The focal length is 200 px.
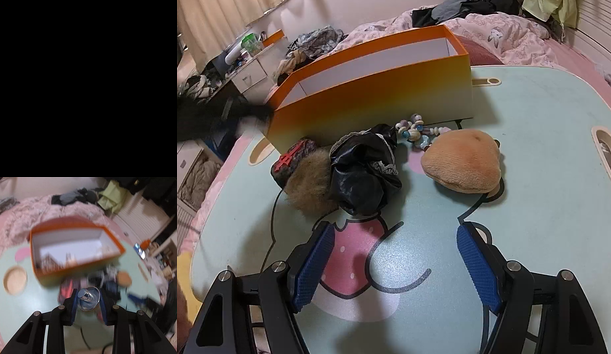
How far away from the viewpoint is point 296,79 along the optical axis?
0.873ft

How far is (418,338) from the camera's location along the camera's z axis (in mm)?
89

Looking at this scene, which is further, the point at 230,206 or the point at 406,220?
the point at 230,206

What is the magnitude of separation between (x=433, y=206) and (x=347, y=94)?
0.380ft

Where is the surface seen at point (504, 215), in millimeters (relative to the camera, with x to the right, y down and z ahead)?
(73, 26, 120)

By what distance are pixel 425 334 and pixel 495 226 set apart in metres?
0.080

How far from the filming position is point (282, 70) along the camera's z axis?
3.752ft

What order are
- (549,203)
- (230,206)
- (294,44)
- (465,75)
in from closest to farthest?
(549,203)
(465,75)
(230,206)
(294,44)

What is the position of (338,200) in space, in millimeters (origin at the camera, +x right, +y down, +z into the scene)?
(-37, 16, 135)

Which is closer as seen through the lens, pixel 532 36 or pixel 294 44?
pixel 532 36

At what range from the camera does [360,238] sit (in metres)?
0.142

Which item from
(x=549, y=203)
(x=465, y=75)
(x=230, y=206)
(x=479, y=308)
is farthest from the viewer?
(x=230, y=206)

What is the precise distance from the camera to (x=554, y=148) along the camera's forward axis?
13.3 centimetres

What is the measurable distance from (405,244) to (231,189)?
29.4 centimetres

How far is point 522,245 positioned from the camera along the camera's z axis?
103 mm

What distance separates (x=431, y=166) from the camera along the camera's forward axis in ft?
0.434

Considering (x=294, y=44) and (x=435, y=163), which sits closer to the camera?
(x=435, y=163)

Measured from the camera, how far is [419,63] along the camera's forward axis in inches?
5.46

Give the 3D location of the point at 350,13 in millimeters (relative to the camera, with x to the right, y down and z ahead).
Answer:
(-312, -1139, 1067)

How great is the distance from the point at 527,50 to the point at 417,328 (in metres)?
0.732

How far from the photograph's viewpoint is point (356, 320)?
10.5 cm

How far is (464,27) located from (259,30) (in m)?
1.678

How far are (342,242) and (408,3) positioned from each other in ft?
4.782
